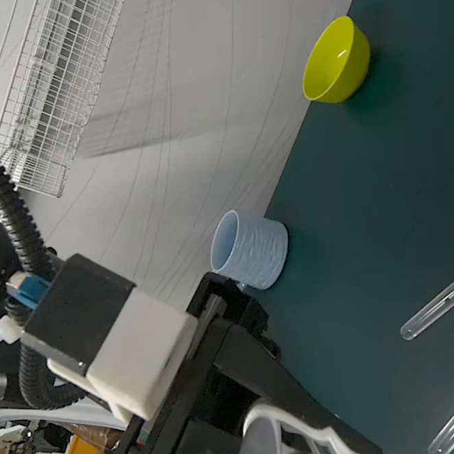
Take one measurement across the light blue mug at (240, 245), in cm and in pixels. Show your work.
Physical size: about 11.2 cm
Opposite edges: (213, 236), (284, 260)
Apparent size = sqrt((284 - 213)^2 + (260 - 236)^2) = 75 px
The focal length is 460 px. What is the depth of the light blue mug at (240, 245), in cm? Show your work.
Distance from the camera = focal length * physical size / apparent size = 460 * 11.2 / 75 = 68.7 cm
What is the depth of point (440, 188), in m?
0.450
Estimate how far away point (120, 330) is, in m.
0.140
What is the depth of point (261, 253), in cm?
65.4
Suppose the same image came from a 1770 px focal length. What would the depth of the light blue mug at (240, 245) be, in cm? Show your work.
Distance from the camera = focal length * physical size / apparent size = 1770 * 11.2 / 75 = 264.3 cm
